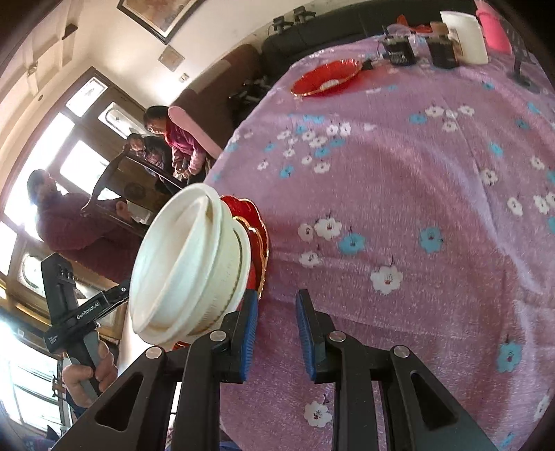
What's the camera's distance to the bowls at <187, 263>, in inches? About 5.0 in from the camera.
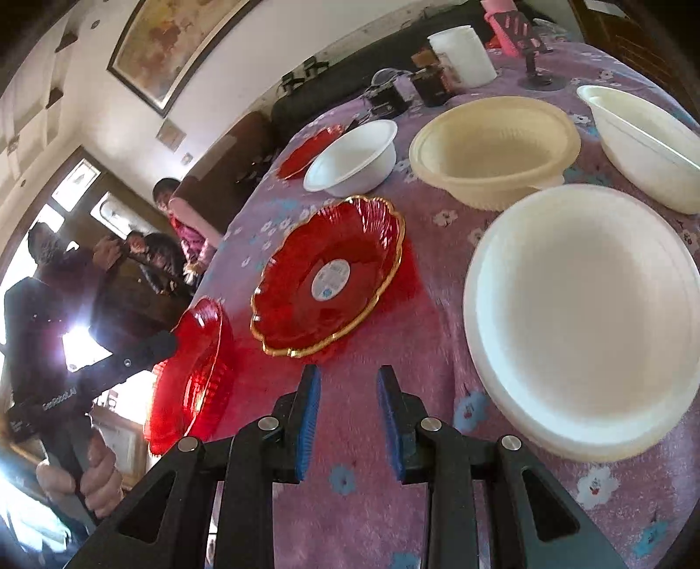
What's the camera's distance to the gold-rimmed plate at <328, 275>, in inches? About 10.1 in from the camera.
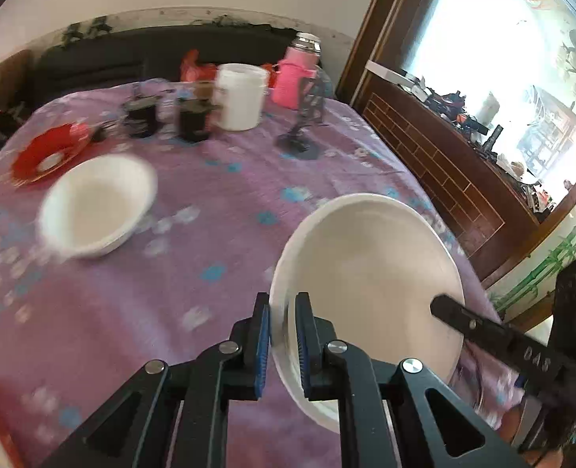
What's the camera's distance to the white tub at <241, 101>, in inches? About 13.8 in from the camera.
